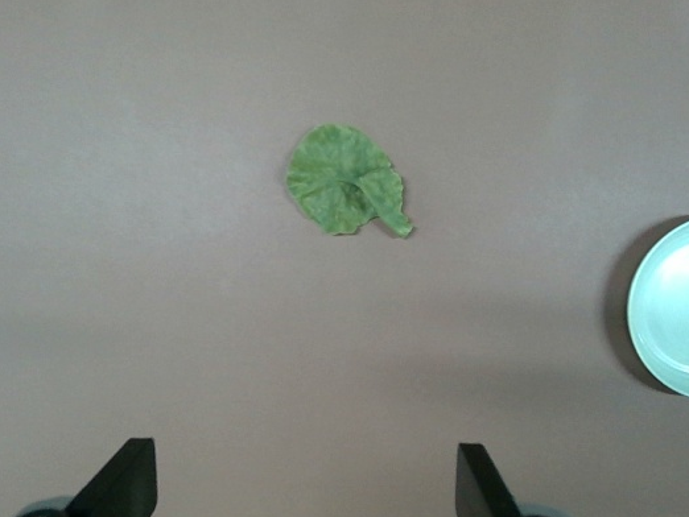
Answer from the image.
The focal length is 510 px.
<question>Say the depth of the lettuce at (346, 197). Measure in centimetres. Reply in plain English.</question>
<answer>The camera sees the lettuce at (346, 197) at a depth of 54.6 centimetres.</answer>
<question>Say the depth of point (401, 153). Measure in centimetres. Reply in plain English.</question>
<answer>The camera sees point (401, 153) at a depth of 55.3 centimetres.</answer>
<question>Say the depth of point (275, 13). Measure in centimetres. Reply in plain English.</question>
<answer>The camera sees point (275, 13) at a depth of 54.7 centimetres.</answer>
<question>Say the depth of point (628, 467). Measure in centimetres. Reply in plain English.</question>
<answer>The camera sees point (628, 467) at a depth of 56.6 centimetres.</answer>
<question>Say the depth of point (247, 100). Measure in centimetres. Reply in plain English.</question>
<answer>The camera sees point (247, 100) at a depth of 55.1 centimetres.</answer>
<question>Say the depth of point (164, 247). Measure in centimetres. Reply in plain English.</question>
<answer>The camera sees point (164, 247) at a depth of 55.7 centimetres.</answer>
